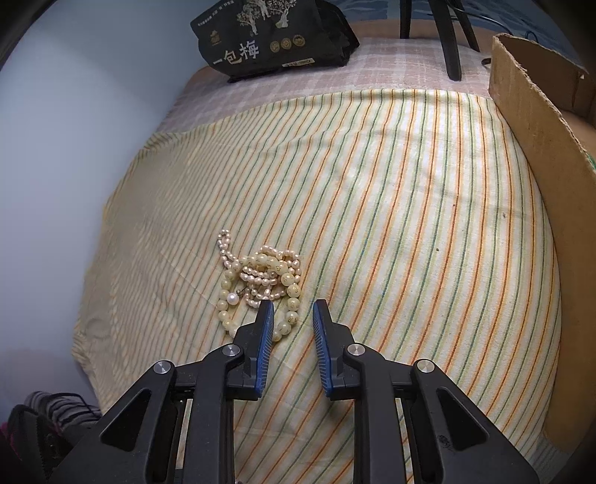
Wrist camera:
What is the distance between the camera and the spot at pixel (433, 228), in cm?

10.8 cm

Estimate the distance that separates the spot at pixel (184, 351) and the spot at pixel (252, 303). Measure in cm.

8.1 cm

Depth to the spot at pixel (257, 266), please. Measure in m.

0.144 m

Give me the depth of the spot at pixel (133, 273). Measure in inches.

9.1 in

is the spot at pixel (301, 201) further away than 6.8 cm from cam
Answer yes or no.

Yes

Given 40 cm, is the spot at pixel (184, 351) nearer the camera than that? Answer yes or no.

Yes

